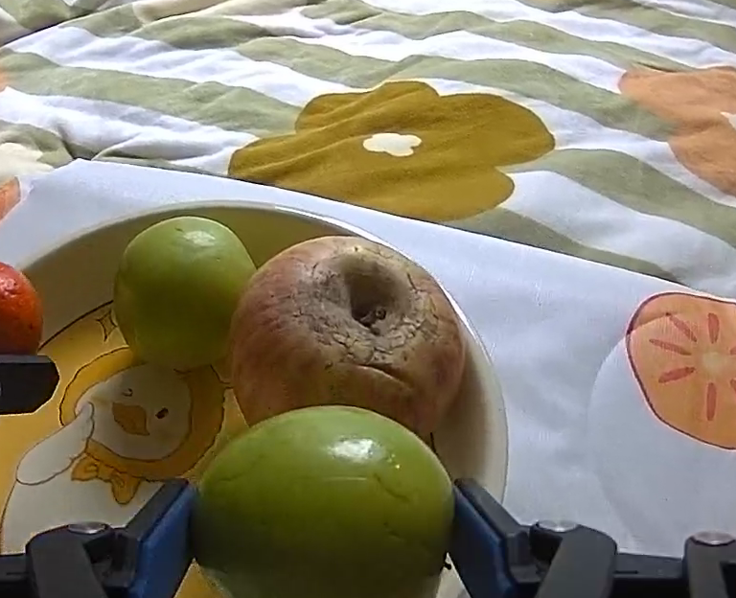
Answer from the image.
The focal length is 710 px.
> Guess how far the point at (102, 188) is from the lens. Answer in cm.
Somewhere near 34.5 cm.
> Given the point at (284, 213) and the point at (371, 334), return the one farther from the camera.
Looks like the point at (284, 213).
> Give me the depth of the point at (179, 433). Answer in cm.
I'd estimate 23.9 cm.
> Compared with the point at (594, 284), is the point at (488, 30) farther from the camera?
Yes
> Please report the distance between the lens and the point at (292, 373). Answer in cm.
It's about 19.0 cm away.
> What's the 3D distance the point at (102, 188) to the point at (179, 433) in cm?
Roughly 16.4 cm in a straight line.
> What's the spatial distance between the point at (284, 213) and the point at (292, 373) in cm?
I'd say 10.0 cm.
